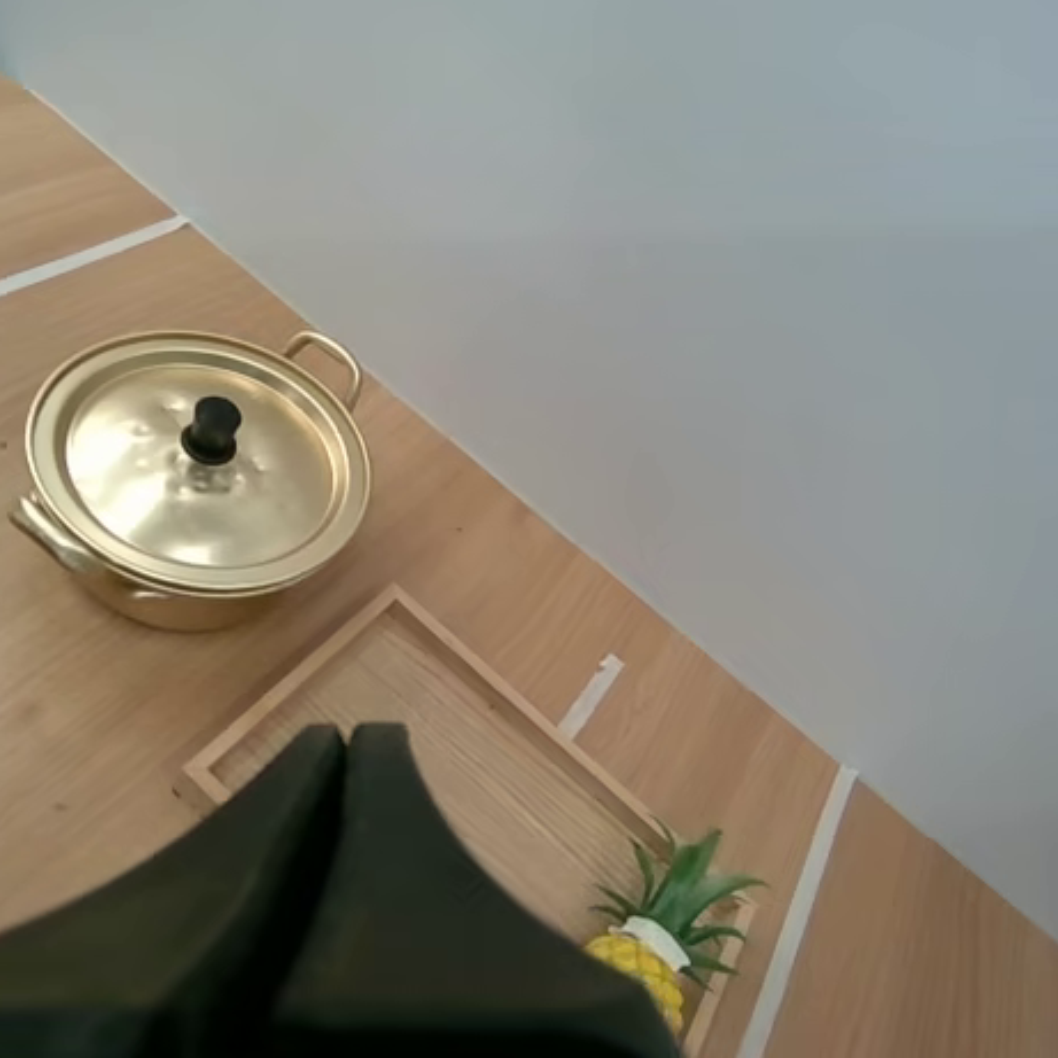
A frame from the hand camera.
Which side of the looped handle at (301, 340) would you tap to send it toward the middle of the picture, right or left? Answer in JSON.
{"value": "left"}
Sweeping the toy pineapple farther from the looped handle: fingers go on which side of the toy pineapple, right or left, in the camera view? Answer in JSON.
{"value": "left"}
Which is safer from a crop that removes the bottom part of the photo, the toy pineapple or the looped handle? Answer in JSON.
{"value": "the looped handle"}
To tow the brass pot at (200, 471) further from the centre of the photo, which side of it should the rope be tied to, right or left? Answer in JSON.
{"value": "left"}
